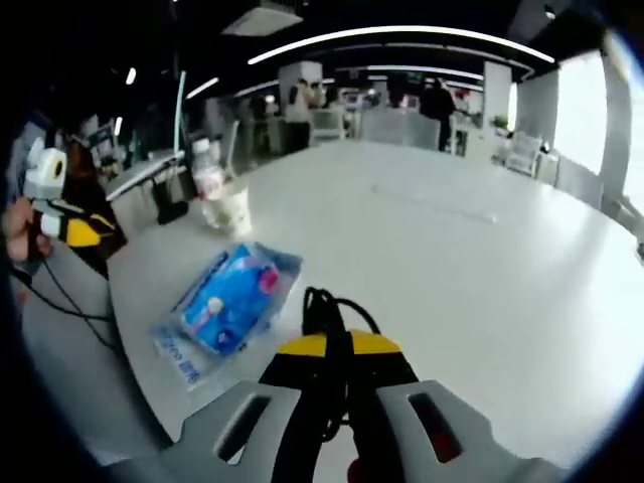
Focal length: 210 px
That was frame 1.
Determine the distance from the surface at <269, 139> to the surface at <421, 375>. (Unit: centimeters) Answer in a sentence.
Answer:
A straight line from the surface at <269, 139> to the surface at <421, 375> would be 435.7 cm long.
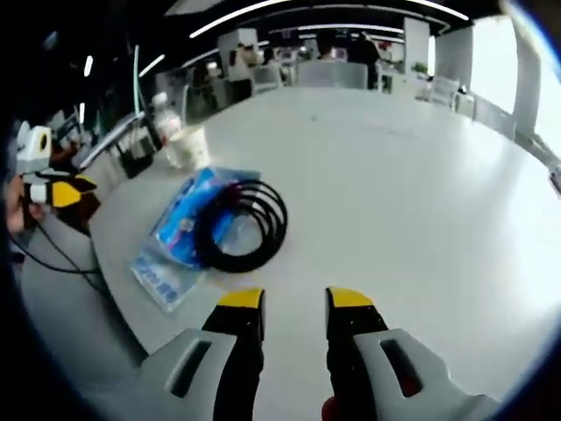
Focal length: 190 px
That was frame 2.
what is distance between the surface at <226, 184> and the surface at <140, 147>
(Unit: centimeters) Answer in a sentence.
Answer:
A string stretched from the surface at <226, 184> to the surface at <140, 147> would measure 195.5 cm.
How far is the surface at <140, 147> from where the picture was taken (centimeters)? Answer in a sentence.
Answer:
Judging by eye, the surface at <140, 147> is 140.6 cm from the camera.
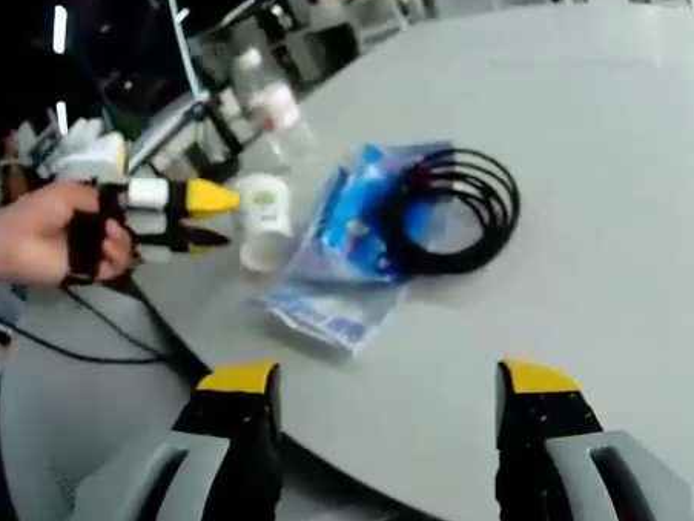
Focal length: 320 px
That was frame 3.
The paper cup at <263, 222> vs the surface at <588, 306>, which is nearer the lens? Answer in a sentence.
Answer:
Between the paper cup at <263, 222> and the surface at <588, 306>, the one closer to the camera is the surface at <588, 306>.
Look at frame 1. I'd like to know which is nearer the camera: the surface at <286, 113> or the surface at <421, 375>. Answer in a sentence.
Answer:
Of the surface at <286, 113> and the surface at <421, 375>, nearest the camera position is the surface at <421, 375>.
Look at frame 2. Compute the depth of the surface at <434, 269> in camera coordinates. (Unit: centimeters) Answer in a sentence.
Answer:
Seen from the camera, the surface at <434, 269> lies at a depth of 14.5 cm.
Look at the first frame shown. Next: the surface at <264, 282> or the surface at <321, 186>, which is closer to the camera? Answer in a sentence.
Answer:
Of the surface at <321, 186> and the surface at <264, 282>, the one nearer the lens is the surface at <264, 282>.
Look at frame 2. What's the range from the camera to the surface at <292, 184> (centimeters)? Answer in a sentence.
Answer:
The estimated depth of the surface at <292, 184> from the camera is 27.0 cm.
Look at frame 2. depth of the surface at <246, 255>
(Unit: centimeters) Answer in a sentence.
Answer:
From the lens, the surface at <246, 255> is about 17.8 cm away.
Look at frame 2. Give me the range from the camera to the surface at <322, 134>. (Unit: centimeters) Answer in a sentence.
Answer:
The camera depth at the surface at <322, 134> is 38.5 cm.
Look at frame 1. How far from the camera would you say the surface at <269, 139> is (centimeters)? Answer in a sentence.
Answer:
In camera coordinates, the surface at <269, 139> has a depth of 377.6 cm.
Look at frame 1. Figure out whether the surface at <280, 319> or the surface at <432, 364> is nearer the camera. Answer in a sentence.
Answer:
Between the surface at <432, 364> and the surface at <280, 319>, the one that comes first in depth is the surface at <432, 364>.
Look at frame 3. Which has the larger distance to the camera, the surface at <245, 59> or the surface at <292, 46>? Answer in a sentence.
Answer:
Of the surface at <245, 59> and the surface at <292, 46>, the one sitting further away is the surface at <292, 46>.
